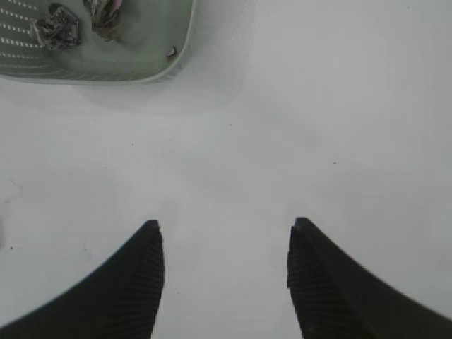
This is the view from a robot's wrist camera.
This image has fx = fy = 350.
> How should I move, left or right, to get my gripper in line with the basket seen at [133, 67]?
Left
> Going by the picture from the wrist, should the gripper shift up or shift down to point at the basket seen at [133, 67]?
Up
> How far forward until the jaws are level with the basket seen at [133, 67]? (Unit: centimetres)
Approx. 21.3 cm
